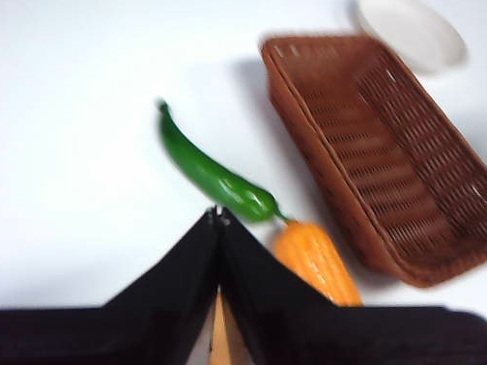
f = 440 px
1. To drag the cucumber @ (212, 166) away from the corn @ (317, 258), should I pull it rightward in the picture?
No.
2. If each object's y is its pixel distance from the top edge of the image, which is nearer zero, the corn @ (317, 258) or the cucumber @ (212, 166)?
The cucumber.
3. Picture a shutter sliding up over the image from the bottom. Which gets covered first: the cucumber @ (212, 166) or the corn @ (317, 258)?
The corn.
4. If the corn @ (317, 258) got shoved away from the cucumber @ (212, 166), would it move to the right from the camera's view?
Yes.
